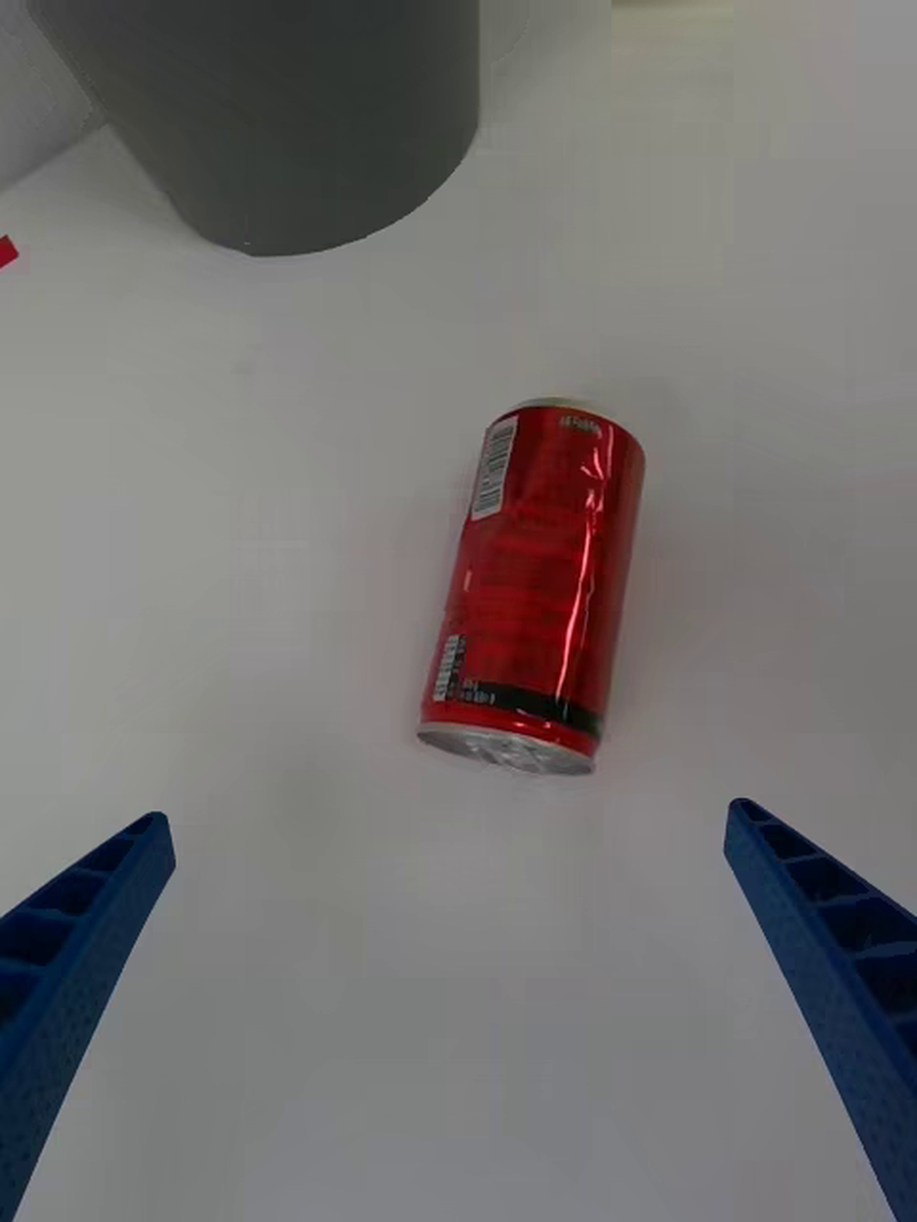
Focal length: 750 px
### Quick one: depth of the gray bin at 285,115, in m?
Roughly 0.268 m.

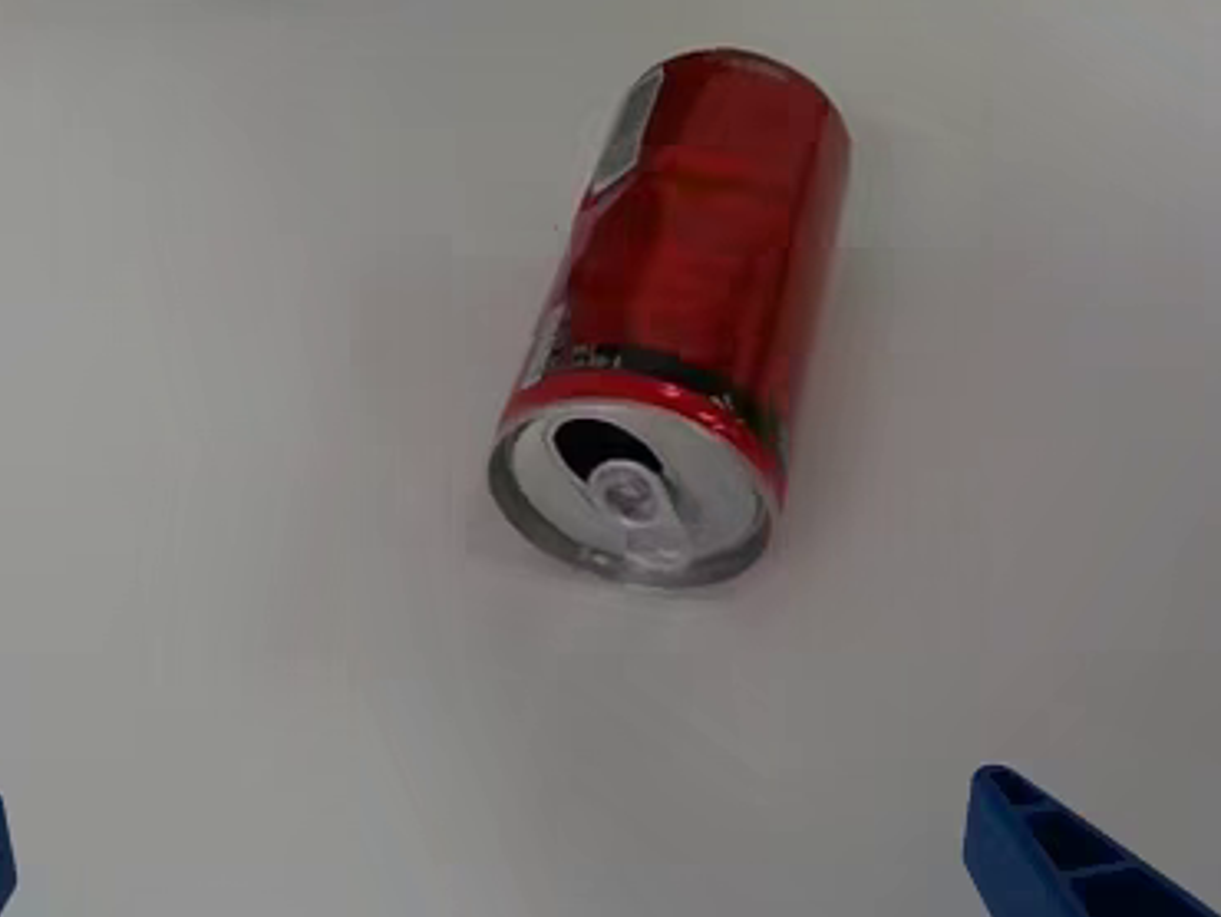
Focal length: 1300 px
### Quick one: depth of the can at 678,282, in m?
Roughly 0.228 m.

